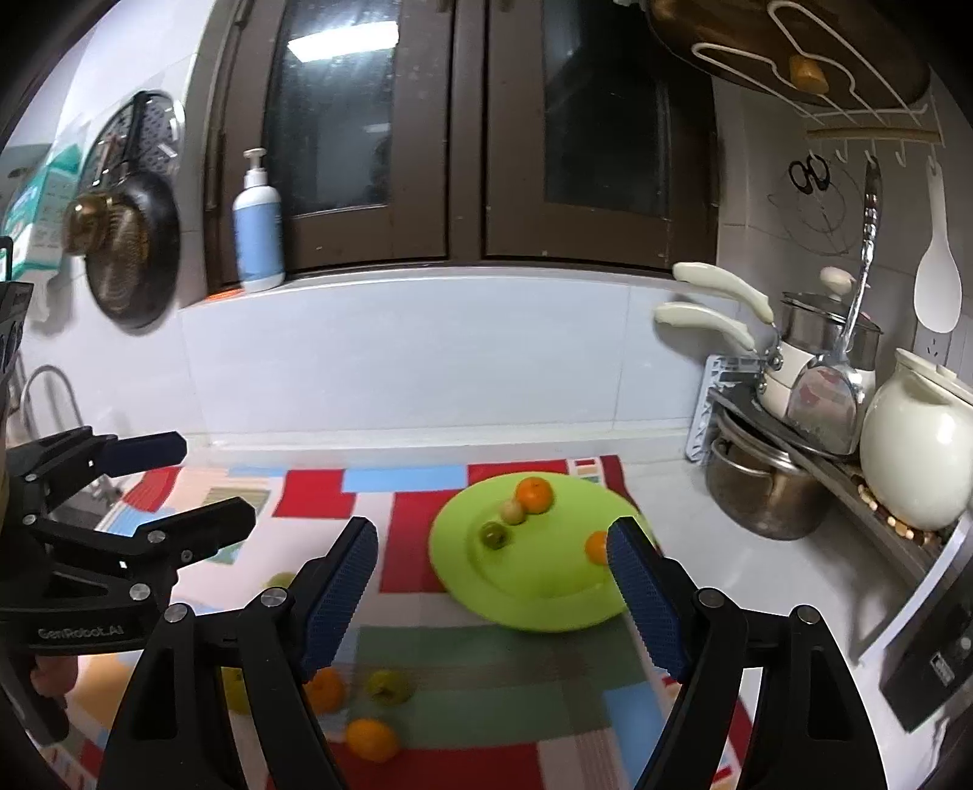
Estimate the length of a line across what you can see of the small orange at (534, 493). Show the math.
True size ≈ 4.3 cm
Endpoints: (521, 479), (548, 509)
Apparent size = √((548 - 521)² + (509 - 479)²) = 40 px
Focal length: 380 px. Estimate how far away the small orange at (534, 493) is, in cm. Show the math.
Depth = focal length × true size / apparent size = 380 × 4.3 / 40 = 40.9 cm
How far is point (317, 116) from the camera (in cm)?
33.8
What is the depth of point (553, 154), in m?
0.394
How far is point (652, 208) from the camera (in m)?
0.433
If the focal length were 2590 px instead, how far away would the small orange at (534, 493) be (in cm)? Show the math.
Depth = focal length × true size / apparent size = 2590 × 4.3 / 40 = 278.4 cm
